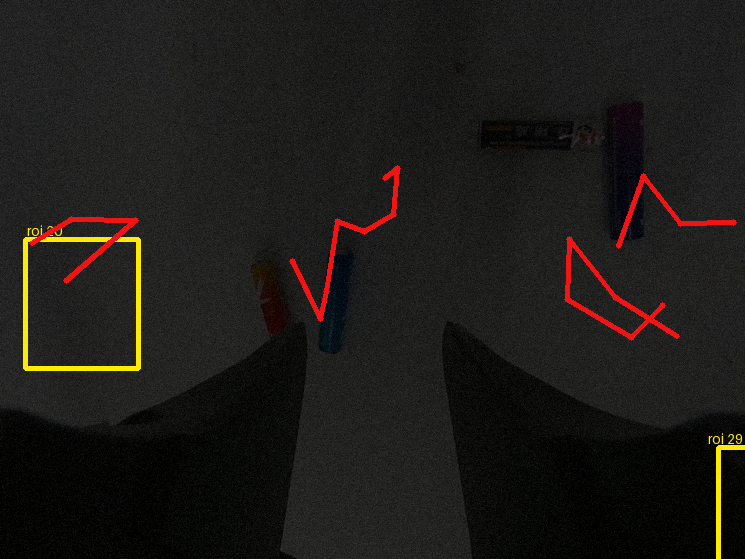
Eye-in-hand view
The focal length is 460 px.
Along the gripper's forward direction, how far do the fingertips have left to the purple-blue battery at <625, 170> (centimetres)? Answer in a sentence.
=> Ignoring sideways offset, the purple-blue battery at <625, 170> is ahead of the fingertips along the approach axis by 3.5 centimetres.
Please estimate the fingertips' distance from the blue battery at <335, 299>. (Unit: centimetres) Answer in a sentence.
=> The gap between the jaw tips and the blue battery at <335, 299> is about 3.8 centimetres.
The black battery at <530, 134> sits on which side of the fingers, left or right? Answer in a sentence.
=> Horizontally, the black battery at <530, 134> is offset from the gripper to the right.
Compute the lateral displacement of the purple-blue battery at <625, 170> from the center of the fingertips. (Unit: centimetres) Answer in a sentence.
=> The left/right displacement of the purple-blue battery at <625, 170> relative to the tool tip is 7.9 centimetres to the right.
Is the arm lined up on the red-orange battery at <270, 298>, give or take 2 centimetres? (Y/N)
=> N
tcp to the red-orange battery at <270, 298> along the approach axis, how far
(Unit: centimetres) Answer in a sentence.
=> Along where the gripper points, the separation between its tips and the red-orange battery at <270, 298> is 3.4 centimetres.
